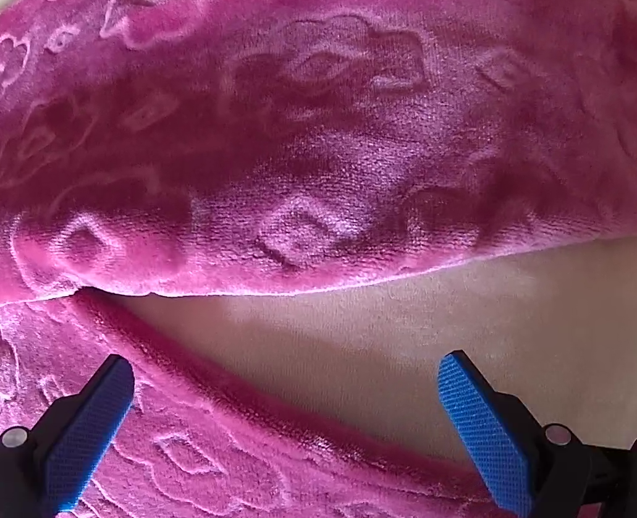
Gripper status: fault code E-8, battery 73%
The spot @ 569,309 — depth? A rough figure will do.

136 millimeters

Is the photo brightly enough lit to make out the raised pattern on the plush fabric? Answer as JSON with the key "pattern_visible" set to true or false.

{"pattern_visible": true}

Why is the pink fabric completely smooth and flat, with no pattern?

The pink fabric isn't smooth and flat; it is fuzzy and has an embossed pattern.

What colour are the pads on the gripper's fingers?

Bright blue

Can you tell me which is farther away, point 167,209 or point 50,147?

Point 50,147

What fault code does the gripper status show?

The gripper status shows fault code E-8.

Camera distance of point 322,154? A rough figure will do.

125 millimeters

